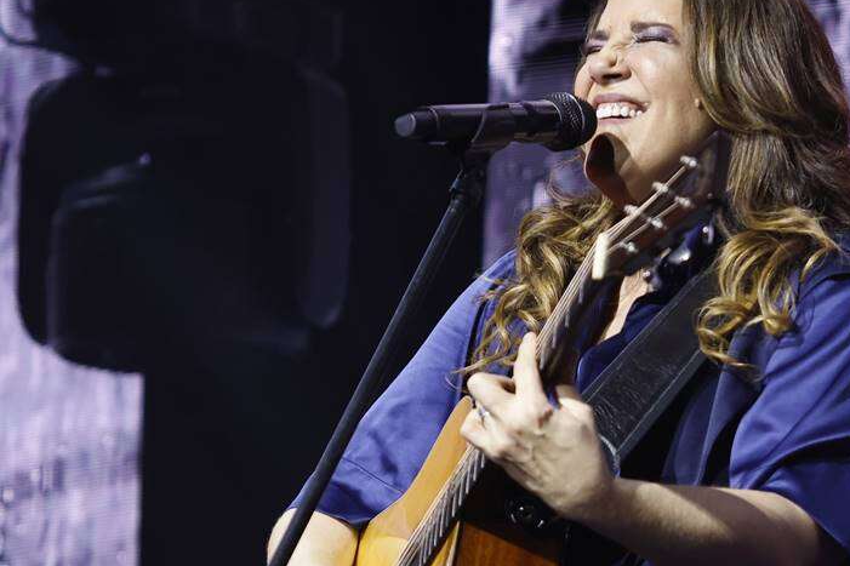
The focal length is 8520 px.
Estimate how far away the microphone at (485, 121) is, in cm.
834.9
